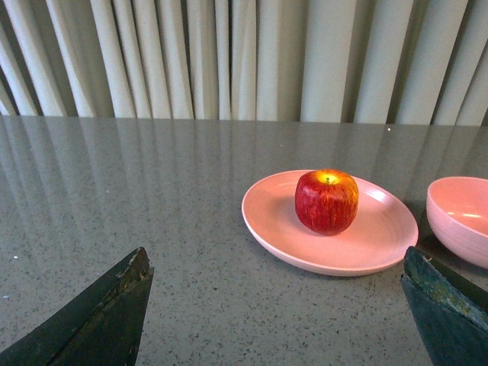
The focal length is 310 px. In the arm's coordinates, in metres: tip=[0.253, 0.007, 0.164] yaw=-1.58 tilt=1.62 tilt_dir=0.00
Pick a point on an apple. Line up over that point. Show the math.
Apple: pixel (328, 192)
Where the gripper would land: below the image
Offset right in the image: about 0.080 m
Offset up in the image: about 0.195 m
Image right, in the arm's axes = (cos(yaw), sin(yaw)) = (cos(-1.58), sin(-1.58)) = (-0.009, -1.000)
Image up, in the arm's axes = (-sin(yaw), cos(yaw)) = (1.000, -0.009)
Move = offset right * image right + offset up * image up = 0.080 * (-0.009, -1.000) + 0.195 * (1.000, -0.009) = (0.194, -0.082) m
Target = tip + move = (0.253, 0.007) + (0.194, -0.082) = (0.447, -0.075) m
Distance to move = sqrt(0.194^2 + (-0.082)^2) = 0.211 m
Lined up before moving (within 0.02 m)? 0.211 >= 0.02, so no
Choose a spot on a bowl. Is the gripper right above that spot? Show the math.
Bowl: pixel (456, 198)
Where the gripper would land: below the image
Offset right in the image: about 0.253 m
Offset up in the image: about 0.240 m
Image right, in the arm's axes = (cos(yaw), sin(yaw)) = (cos(-1.58), sin(-1.58)) = (-0.009, -1.000)
Image up, in the arm's axes = (-sin(yaw), cos(yaw)) = (1.000, -0.009)
Move = offset right * image right + offset up * image up = 0.253 * (-0.009, -1.000) + 0.240 * (1.000, -0.009) = (0.238, -0.255) m
Target = tip + move = (0.253, 0.007) + (0.238, -0.255) = (0.491, -0.248) m
Distance to move = sqrt(0.238^2 + (-0.255)^2) = 0.349 m
Lined up (within 0.02 m)? 0.349 >= 0.02, so no
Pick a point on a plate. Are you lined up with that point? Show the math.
Plate: pixel (374, 244)
Where the gripper would land: below the image
Offset right in the image: about 0.138 m
Offset up in the image: about 0.187 m
Image right, in the arm's axes = (cos(yaw), sin(yaw)) = (cos(-1.58), sin(-1.58)) = (-0.009, -1.000)
Image up, in the arm's axes = (-sin(yaw), cos(yaw)) = (1.000, -0.009)
Move = offset right * image right + offset up * image up = 0.138 * (-0.009, -1.000) + 0.187 * (1.000, -0.009) = (0.186, -0.140) m
Target = tip + move = (0.253, 0.007) + (0.186, -0.140) = (0.439, -0.133) m
Distance to move = sqrt(0.186^2 + (-0.140)^2) = 0.233 m
Lined up (within 0.02 m)? 0.233 >= 0.02, so no
